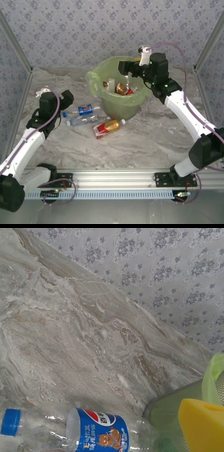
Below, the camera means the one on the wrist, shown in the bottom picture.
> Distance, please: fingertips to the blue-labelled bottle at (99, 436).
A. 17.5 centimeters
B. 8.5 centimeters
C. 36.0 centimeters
A. 17.5 centimeters
